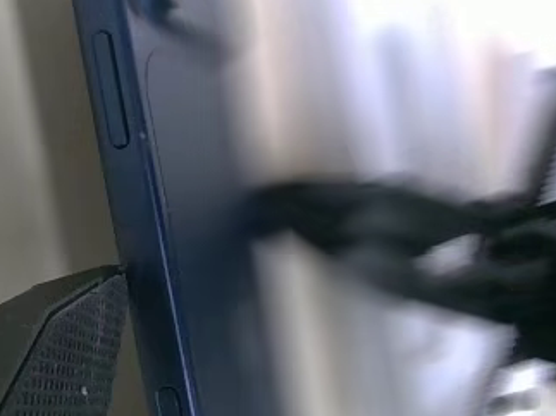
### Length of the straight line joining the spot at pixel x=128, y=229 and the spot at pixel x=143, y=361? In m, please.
My estimate is 0.021 meters.

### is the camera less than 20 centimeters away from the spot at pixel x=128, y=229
yes

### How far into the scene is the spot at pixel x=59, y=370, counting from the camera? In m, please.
Around 0.075 meters.

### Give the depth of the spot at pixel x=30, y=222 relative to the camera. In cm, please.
Looks like 11.7 centimeters.

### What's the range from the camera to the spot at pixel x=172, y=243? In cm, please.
Roughly 10.4 centimeters from the viewpoint.

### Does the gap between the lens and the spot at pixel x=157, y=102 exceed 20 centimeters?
no

